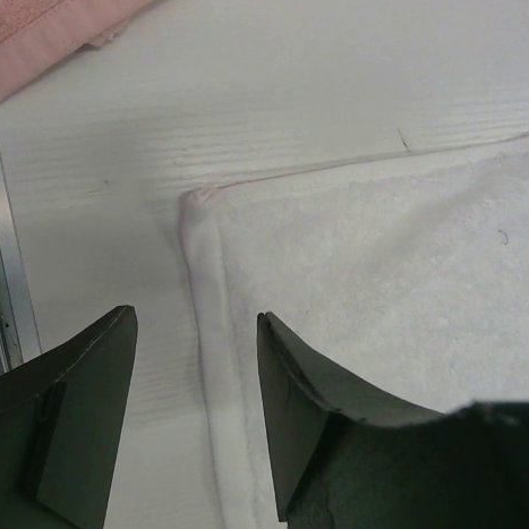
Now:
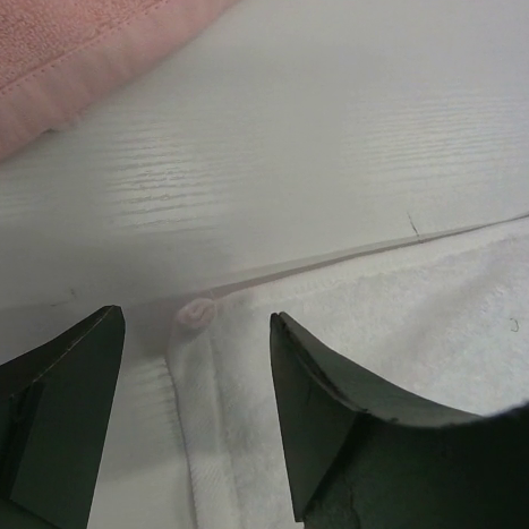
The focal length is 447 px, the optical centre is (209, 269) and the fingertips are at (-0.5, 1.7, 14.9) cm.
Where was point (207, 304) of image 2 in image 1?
[213, 190]
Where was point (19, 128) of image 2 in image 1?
[66, 39]
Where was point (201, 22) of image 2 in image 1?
out of view
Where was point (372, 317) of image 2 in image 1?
[363, 219]
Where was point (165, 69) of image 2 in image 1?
out of view
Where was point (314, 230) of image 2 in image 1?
[309, 138]
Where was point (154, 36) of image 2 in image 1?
out of view
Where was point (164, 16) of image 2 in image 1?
out of view
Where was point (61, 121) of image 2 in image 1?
[98, 34]
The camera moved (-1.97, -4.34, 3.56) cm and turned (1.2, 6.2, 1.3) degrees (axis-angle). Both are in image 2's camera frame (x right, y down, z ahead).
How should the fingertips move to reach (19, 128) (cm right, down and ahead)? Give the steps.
Same point in image 1: (66, 39)
Lens distortion: small
With the camera's turn undone = (66, 39) rotated by (-1.2, -6.2, -1.3) degrees = (7, 45)
Disparity in y = 45 − 128 = -83 px
Pixels from centre = 45 − 269 = -224 px
Depth = (focal length × move down − pixels from centre × move ahead) ÷ disparity = (447 × (-4.34) − (-224) × 3.56) ÷ (-83) = (-1939.98 − (-797.44)) ÷ (-83) = -1142.54 ÷ (-83) = 13.8 cm
Right of the camera = (x − centre x) × depth ÷ focal length = (19 − 209) × 13.8 ÷ 447 = -5.9 cm
Down from the camera = (y − centre y) × depth ÷ focal length = (128 − 269) × 13.8 ÷ 447 = -4.4 cm
Offset = (right, down, depth) − fingertips = (-5.9, -4.4, 13.8) − (-0.5, 1.7, 14.9) = (-5.4, -6.1, -1.1) cm
Between the fingers? no
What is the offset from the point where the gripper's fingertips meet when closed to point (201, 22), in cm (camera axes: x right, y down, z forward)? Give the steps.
Same point in image 1: out of view, so can't triangulate
Estimated depth ≈ 14.6 cm
Right of the camera = (x − centre x) × depth ÷ focal length = (201 − 209) × 14.6 ÷ 447 = -0.3 cm
Down from the camera = (y − centre y) × depth ÷ focal length = (22 − 269) × 14.6 ÷ 447 = -8.1 cm
Offset = (right, down, depth) − fingertips = (-0.3, -8.1, 14.6) − (-0.5, 1.7, 14.9) = (0.2, -9.8, -0.3) cm
Between the fingers? no
